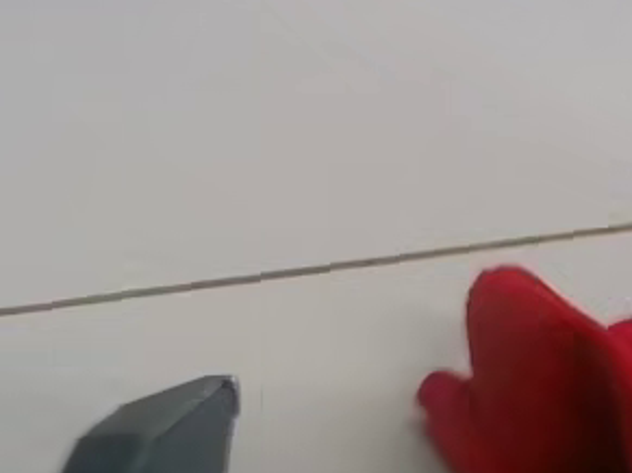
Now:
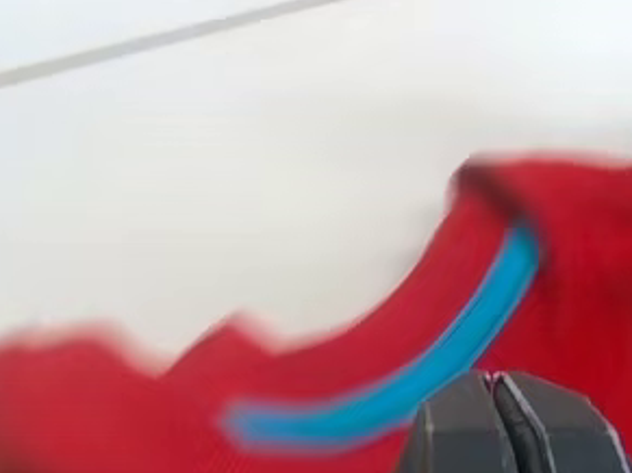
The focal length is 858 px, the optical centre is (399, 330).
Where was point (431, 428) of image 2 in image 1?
on the gripper
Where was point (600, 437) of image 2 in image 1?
on the gripper
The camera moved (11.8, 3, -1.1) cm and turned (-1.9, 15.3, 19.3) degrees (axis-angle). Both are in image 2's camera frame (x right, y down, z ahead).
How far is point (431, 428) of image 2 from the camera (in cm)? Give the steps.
Match in image 1: it moves with the camera, so can't triangulate
Depth by eye ≈ 7.7 cm
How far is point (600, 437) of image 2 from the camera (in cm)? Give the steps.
Match in image 1: it moves with the camera, so can't triangulate
Depth by eye ≈ 7.6 cm
